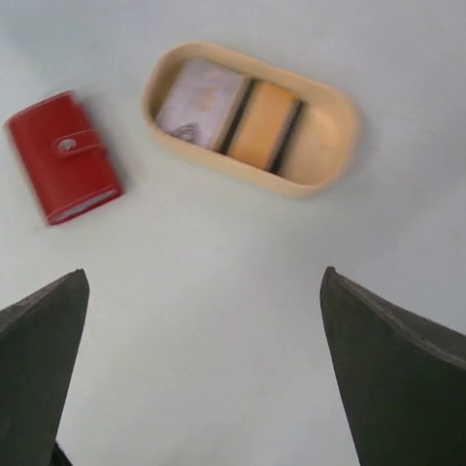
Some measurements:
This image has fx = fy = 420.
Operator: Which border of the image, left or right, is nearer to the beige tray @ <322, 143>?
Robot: Right
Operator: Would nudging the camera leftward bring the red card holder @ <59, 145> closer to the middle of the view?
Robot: Yes
